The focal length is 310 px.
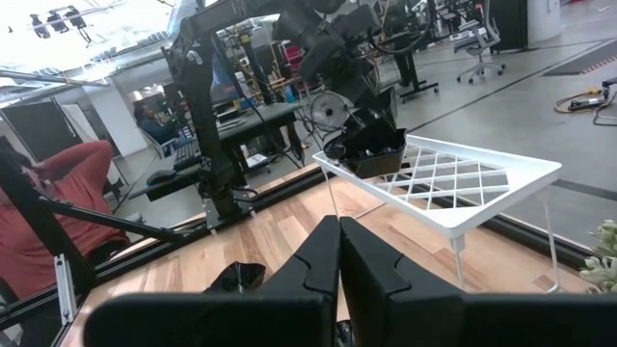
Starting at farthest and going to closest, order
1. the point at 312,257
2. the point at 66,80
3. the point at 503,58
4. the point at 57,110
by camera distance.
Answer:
1. the point at 503,58
2. the point at 66,80
3. the point at 57,110
4. the point at 312,257

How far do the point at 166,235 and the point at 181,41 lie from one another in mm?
443

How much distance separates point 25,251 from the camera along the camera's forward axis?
1.068 m

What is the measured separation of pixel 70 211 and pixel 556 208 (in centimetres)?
226.9

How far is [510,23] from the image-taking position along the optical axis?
4.642 metres

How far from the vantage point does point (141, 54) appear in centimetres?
437.4

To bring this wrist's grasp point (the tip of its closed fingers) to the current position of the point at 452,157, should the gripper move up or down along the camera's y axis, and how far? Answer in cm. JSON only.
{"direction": "up", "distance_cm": 4.2}

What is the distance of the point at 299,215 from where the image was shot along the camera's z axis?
69.9 cm

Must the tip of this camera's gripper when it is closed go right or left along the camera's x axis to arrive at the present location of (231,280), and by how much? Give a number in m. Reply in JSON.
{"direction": "left", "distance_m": 0.136}

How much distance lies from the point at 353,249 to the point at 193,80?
631 mm

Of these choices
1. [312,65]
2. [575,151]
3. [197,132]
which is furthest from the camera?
[575,151]

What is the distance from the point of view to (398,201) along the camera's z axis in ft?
1.039

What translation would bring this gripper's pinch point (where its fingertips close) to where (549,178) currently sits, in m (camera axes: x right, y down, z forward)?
(0.213, -0.016, 0.178)

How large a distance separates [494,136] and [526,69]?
2.123 meters

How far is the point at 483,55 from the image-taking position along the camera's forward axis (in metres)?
4.956

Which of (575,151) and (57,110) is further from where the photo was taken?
(57,110)

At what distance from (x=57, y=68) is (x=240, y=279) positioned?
16.546 ft

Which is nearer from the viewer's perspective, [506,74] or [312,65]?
[312,65]

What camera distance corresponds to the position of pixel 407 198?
1.116 feet

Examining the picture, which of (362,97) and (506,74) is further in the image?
(506,74)

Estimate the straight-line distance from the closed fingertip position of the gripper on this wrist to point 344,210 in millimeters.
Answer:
549

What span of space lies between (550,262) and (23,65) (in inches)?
215.21

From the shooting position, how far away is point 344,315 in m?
0.406

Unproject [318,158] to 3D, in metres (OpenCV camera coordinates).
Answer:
(0.017, -0.030, 0.541)

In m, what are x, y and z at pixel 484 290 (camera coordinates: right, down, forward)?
(0.212, 0.139, 0.376)

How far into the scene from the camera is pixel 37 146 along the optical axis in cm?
276.7

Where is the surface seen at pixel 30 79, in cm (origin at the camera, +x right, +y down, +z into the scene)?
(-355.6, -123.2, 395.9)
